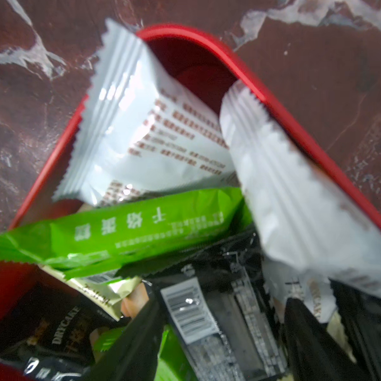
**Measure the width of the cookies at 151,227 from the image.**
I'd estimate 2.3cm.

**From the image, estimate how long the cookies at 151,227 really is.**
Roughly 7.0cm at its longest.

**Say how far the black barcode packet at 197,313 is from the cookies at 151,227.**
About 3.5cm.

